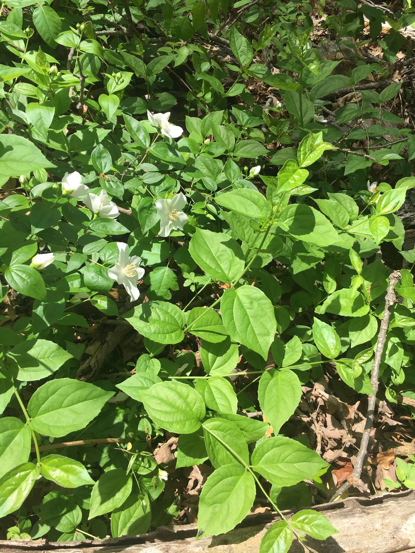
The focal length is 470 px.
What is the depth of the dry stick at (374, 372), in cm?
40.4
